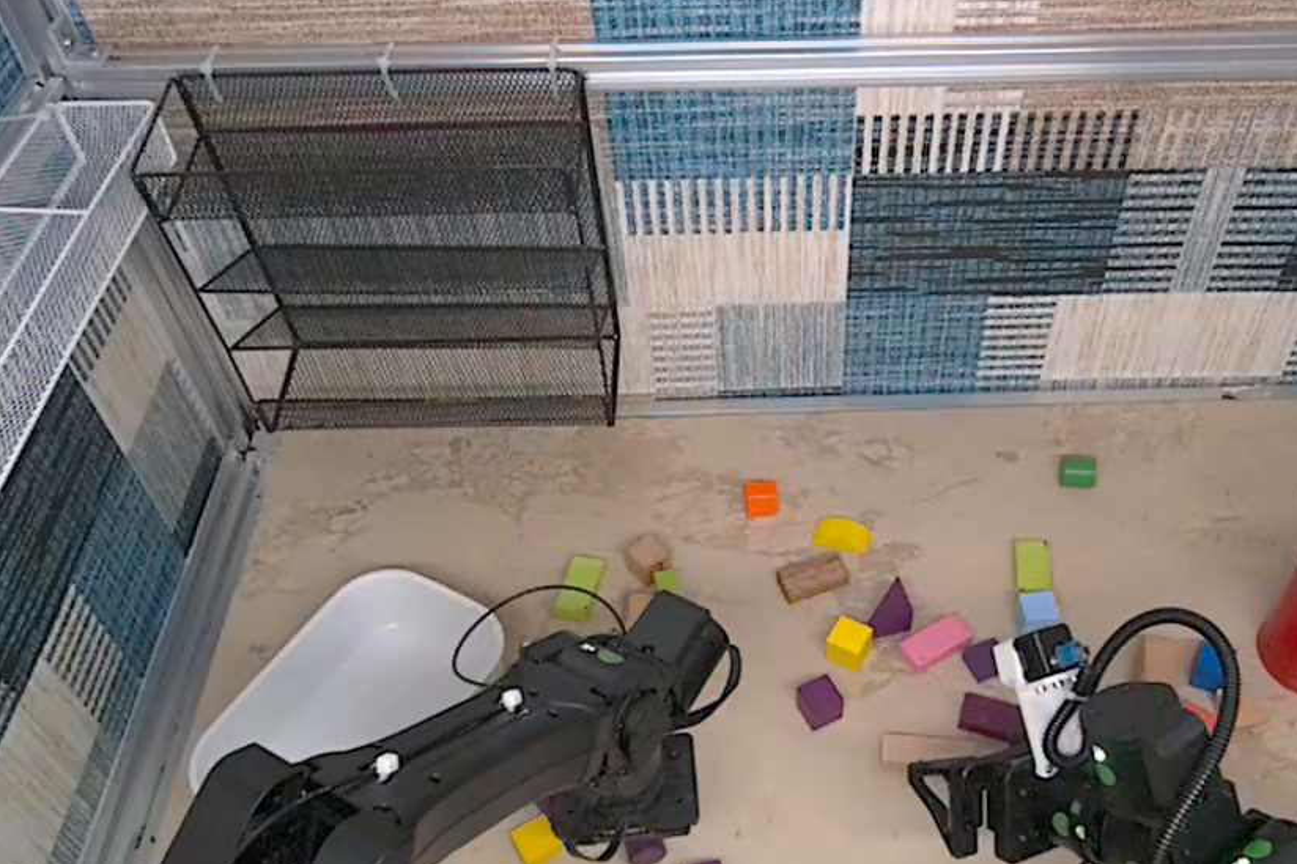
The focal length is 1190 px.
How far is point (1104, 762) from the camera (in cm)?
67.7
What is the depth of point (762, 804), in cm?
96.1
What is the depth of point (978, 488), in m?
1.167
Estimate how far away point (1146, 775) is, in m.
0.665
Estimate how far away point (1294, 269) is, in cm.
115.8
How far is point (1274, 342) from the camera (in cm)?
122.9
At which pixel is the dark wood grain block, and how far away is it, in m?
(809, 575), 1.086 m
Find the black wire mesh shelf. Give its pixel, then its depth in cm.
(361, 238), 110.8 cm
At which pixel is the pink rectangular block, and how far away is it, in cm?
(938, 641), 103.8 cm
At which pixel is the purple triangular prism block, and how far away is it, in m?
(896, 612), 1.044 m
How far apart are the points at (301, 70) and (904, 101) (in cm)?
48.9
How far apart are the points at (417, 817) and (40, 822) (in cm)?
60.3
